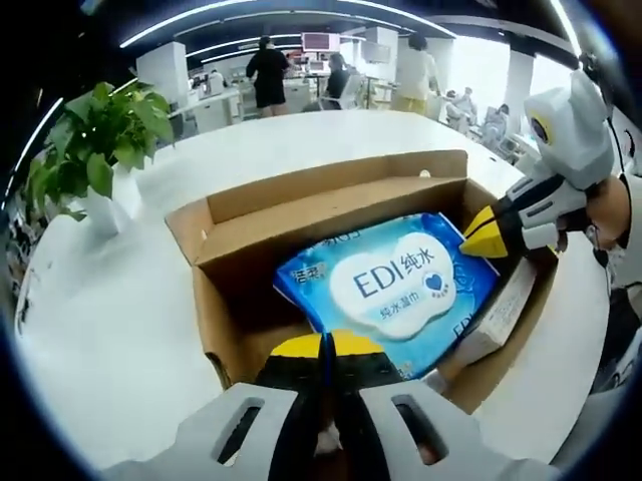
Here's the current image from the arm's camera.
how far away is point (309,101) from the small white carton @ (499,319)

298.3 cm

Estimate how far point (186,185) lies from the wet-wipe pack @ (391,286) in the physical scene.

44.8 cm

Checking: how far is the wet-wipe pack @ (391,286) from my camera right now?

14.2 cm

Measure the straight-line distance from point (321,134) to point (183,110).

292.1 cm

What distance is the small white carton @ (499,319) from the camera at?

11.2 cm

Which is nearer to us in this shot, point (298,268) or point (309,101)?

point (298,268)

